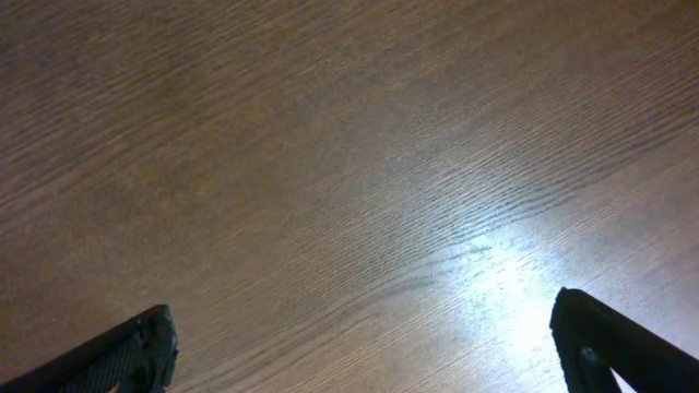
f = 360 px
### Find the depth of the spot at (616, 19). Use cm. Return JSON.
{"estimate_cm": 23.9}

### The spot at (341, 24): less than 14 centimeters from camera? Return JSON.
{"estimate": false}

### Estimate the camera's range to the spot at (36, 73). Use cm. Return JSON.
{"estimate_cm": 18.4}

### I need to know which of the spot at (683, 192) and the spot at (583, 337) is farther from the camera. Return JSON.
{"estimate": "spot at (683, 192)"}

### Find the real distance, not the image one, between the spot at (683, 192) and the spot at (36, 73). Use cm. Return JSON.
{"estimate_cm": 45.0}

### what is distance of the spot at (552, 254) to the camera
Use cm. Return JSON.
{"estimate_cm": 27.2}

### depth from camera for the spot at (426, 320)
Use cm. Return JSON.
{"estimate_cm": 26.4}

